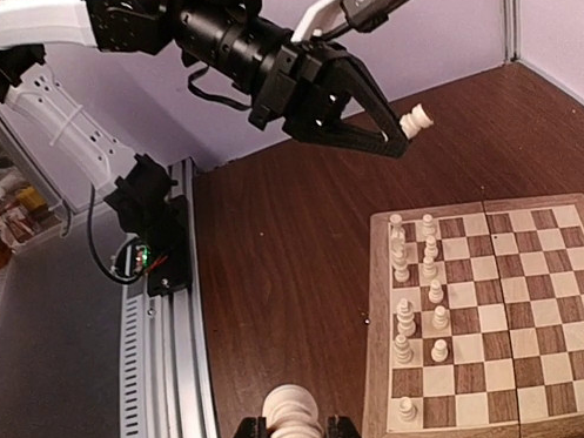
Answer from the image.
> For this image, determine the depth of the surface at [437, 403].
About 31.9 centimetres.
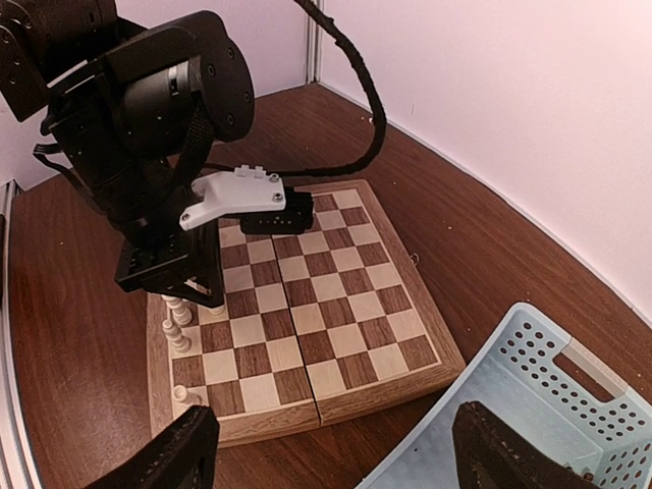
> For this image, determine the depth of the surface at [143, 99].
About 13.9 centimetres.
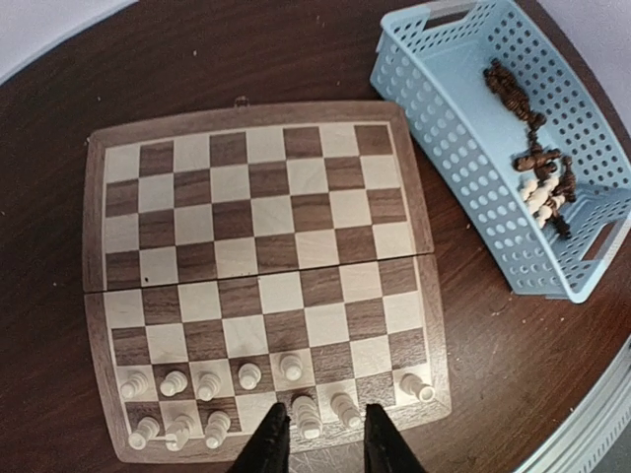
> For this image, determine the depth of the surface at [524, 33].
About 28.8 centimetres.
